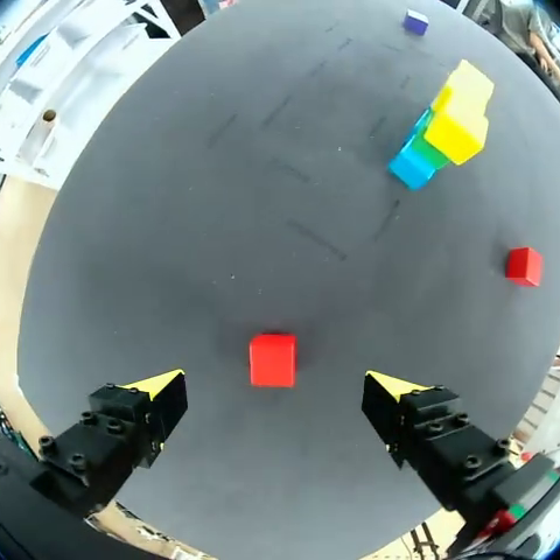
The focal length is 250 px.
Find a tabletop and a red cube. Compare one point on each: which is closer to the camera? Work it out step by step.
Tabletop: pixel (239, 209), depth: about 18.7 cm
Red cube: pixel (272, 358), depth: about 15.8 cm
Comparison: 15.8 < 18.7
Closer: red cube
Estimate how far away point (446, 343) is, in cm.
17.1
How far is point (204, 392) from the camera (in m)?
0.194
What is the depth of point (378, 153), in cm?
17.4
